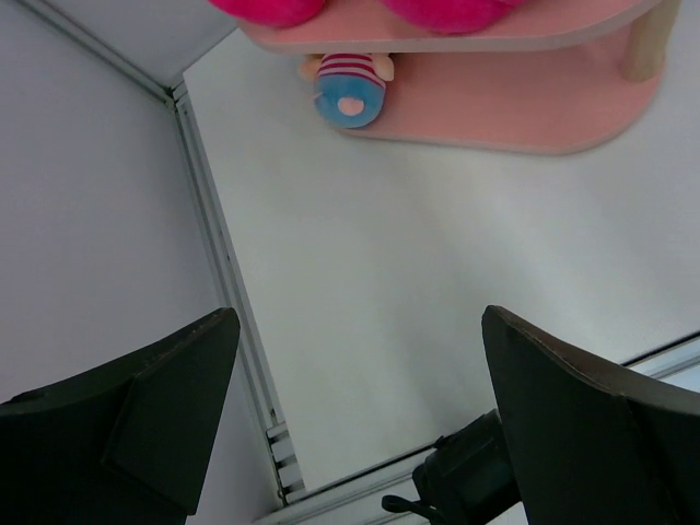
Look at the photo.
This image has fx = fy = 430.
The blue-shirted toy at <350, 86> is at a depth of 18.6 in.
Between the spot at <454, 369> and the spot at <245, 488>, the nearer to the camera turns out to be the spot at <454, 369>.
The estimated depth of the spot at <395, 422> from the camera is 17.9 in.
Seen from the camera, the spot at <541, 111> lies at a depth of 17.5 in.
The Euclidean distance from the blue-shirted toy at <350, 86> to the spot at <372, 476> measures 16.7 in.
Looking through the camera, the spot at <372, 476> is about 17.8 in away.
